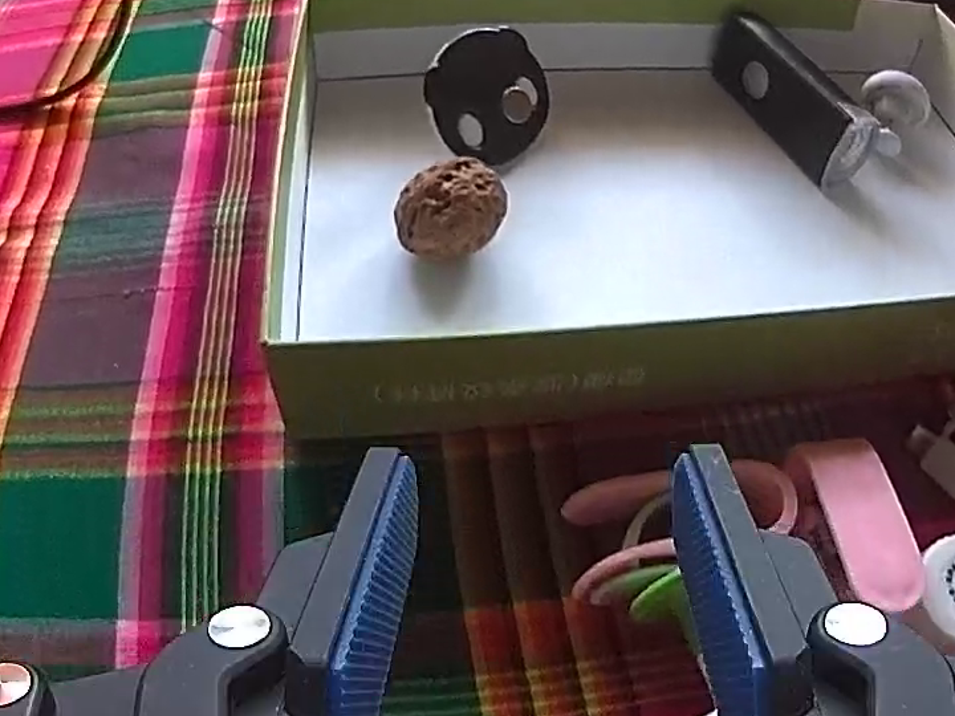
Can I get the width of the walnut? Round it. Close to 3 centimetres.
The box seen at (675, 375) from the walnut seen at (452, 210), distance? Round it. Roughly 7 centimetres.
